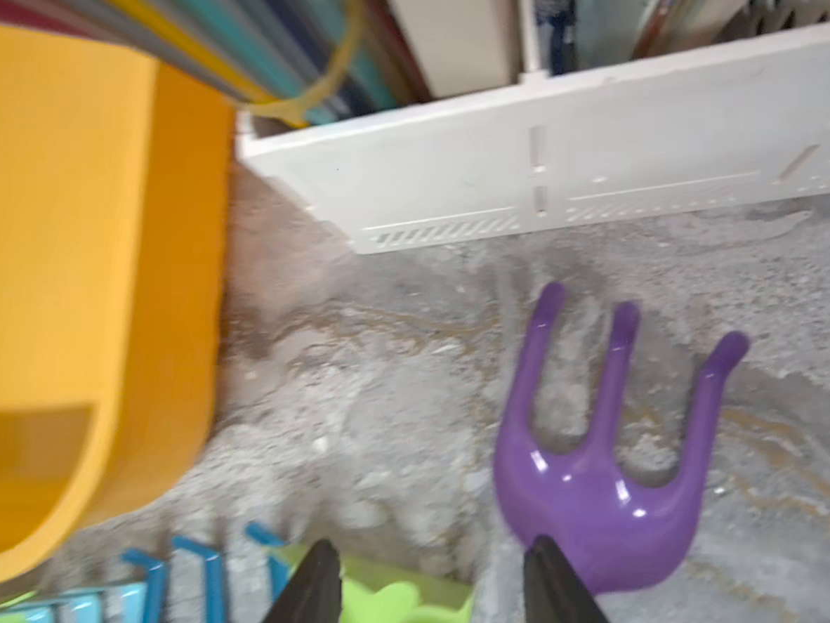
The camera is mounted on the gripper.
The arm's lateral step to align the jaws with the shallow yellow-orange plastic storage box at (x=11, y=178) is 10.0 inches left.
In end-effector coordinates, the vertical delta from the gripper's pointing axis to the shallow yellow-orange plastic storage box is 0.9 inches up.
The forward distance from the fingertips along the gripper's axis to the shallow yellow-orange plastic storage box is 8.4 inches.
